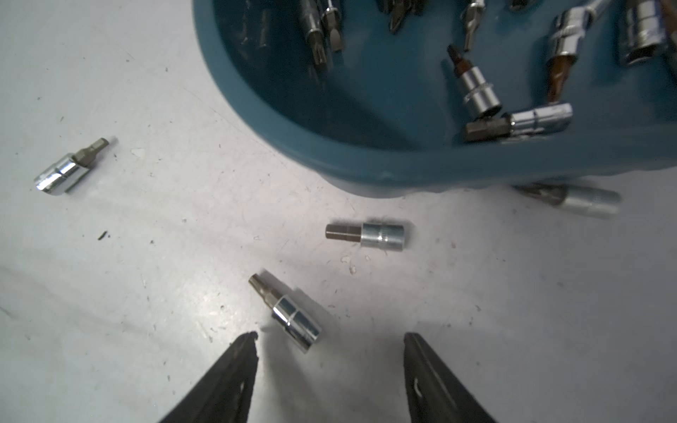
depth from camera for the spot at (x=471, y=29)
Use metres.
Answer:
0.111 metres
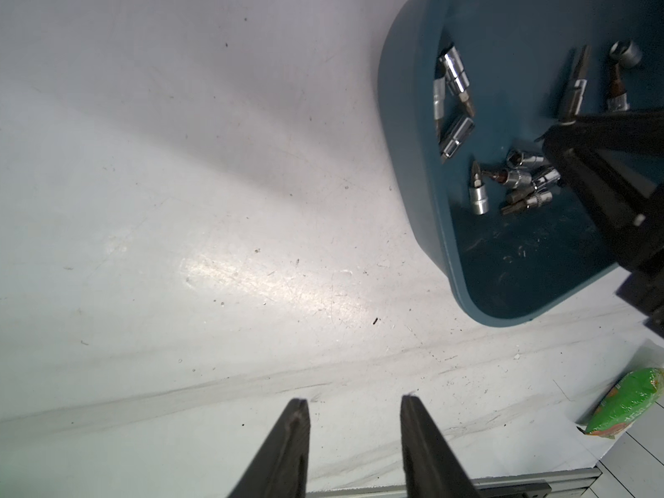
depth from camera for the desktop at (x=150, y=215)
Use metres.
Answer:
0.137 metres
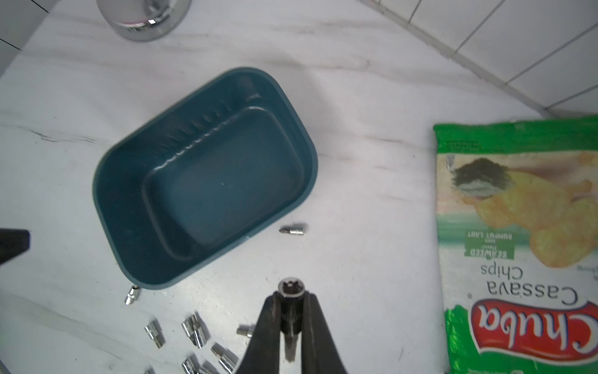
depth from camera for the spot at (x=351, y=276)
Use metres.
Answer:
0.265 metres
